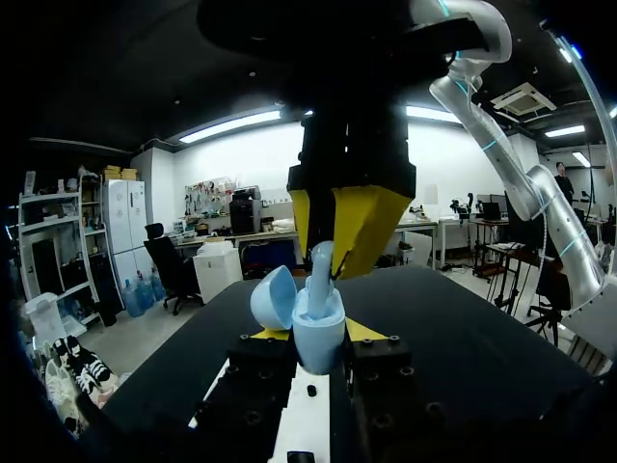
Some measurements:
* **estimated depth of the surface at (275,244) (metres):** 2.7
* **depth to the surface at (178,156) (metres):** 3.0
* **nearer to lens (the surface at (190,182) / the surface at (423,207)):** surface at (423,207)
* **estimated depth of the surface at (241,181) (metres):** 3.0
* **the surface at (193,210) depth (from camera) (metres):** 3.1
